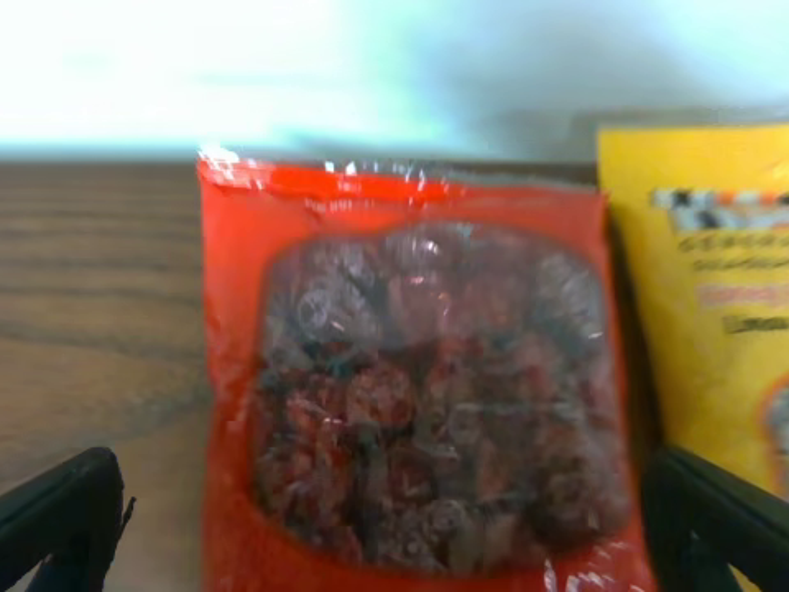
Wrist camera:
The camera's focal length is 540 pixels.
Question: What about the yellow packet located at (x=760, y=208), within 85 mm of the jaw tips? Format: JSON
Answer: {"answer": false}

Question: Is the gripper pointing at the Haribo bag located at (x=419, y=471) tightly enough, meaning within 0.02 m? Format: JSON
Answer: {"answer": true}

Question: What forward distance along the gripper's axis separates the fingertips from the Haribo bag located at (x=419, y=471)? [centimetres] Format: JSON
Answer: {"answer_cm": 0.8}

